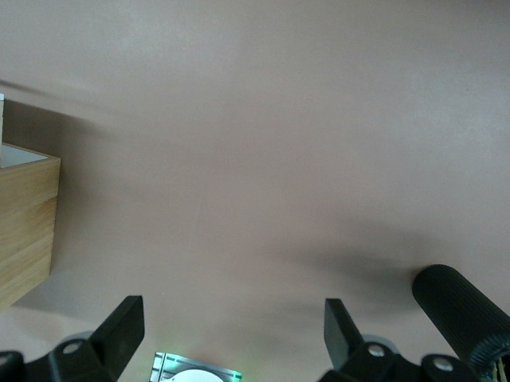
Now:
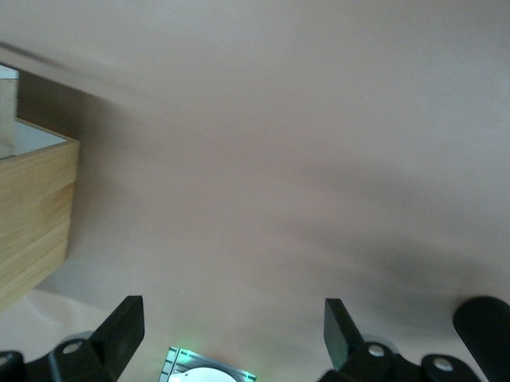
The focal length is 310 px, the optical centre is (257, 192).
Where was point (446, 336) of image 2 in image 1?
[409, 308]
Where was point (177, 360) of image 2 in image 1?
[163, 367]
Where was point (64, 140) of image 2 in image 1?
[45, 157]
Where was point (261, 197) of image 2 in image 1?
[226, 194]
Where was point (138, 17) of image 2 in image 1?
[107, 47]
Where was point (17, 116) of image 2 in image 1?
[4, 140]
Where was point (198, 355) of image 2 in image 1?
[184, 358]
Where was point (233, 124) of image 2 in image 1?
[195, 130]
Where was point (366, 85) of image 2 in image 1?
[302, 87]
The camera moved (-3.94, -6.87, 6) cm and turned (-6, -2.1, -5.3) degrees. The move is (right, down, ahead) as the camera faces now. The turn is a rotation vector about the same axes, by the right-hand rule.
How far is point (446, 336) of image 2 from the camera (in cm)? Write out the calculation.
In image 1: (409, 308)
Lens distortion: small
With the camera's turn undone = (409, 308) rotated by (6, 2.1, 5.3) degrees = (408, 288)
Disparity in y = 288 − 336 = -48 px
Pixels from centre = 288 − 192 = 96 px
Depth = (focal length × move down − pixels from centre × move ahead) / disparity = (310 × (-6.87) − 96 × 6) / (-48) = (-2129.7 − 576) / (-48) = -2705.7 / (-48) = 56.4 cm
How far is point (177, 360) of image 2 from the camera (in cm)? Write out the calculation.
In image 1: (163, 367)
Lens distortion: small
With the camera's turn undone = (163, 367) rotated by (6, 2.1, 5.3) degrees = (166, 317)
Disparity in y = 317 − 360 = -43 px
Pixels from centre = 317 − 192 = 125 px
Depth = (focal length × move down − pixels from centre × move ahead) / disparity = (310 × (-6.87) − 125 × 6) / (-43) = (-2129.7 − 750) / (-43) = -2879.7 / (-43) = 67.0 cm
